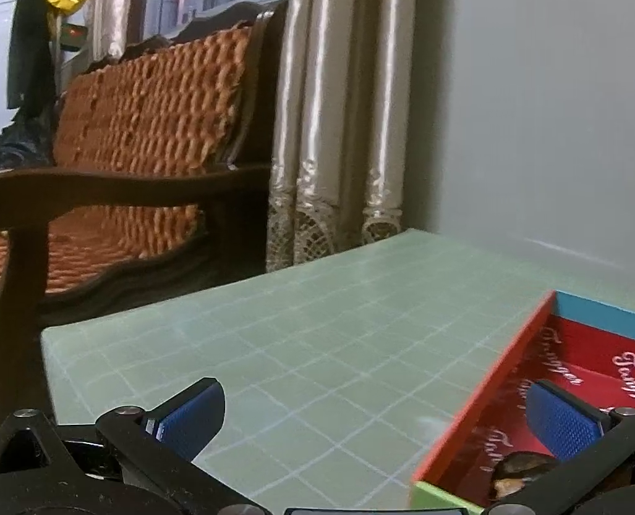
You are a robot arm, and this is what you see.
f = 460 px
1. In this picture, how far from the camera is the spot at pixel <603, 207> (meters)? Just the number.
0.524
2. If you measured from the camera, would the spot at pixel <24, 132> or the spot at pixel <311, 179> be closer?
spot at pixel <311, 179>
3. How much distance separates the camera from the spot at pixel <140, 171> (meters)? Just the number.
1.027
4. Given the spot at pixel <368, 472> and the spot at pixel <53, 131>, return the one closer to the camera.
spot at pixel <368, 472>
